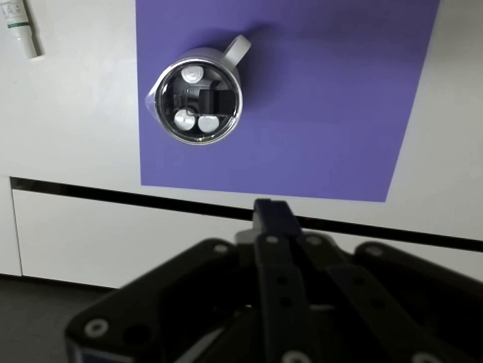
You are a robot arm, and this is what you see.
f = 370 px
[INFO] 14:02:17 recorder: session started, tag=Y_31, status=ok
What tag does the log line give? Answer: Y_31
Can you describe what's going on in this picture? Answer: A camera looks down past a dark gripper at a pale surface with a purple sheet on it. A light-coloured mug with a handle and a clear, dark-looking top sits on the sheet. A small white tube-like item with some green on it lies near the upper left corner.
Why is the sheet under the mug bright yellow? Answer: It isn't yellow; it's purple.
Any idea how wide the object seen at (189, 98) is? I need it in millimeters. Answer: 80 millimetres.
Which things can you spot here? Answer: Mug, purple sheet, white tube-like item, pale surface, dark gripper
